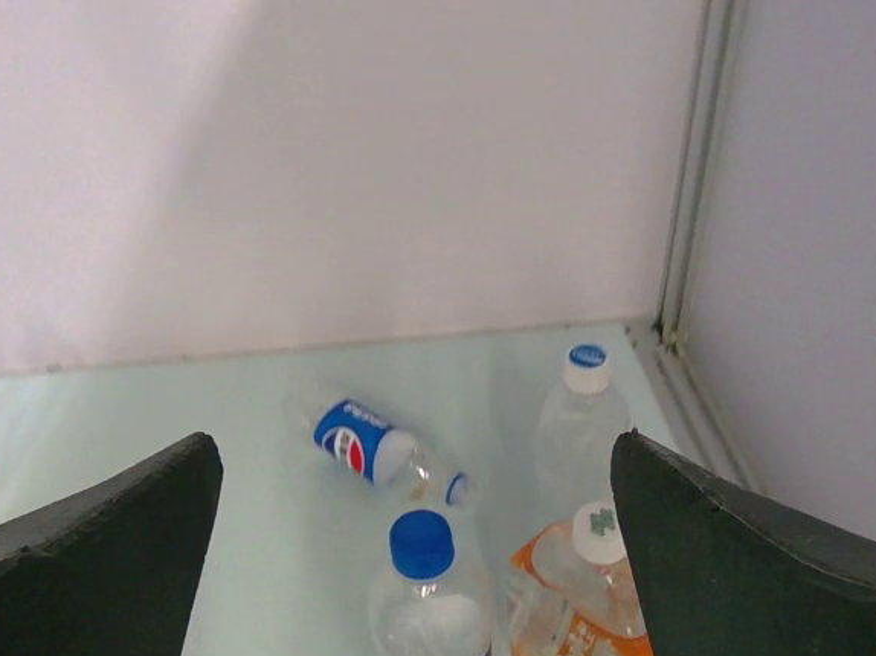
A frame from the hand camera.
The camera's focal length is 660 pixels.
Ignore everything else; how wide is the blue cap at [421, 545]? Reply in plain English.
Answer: I'd say 3.0 centimetres.
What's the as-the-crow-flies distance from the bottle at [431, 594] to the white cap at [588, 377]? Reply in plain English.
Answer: roughly 18.7 centimetres
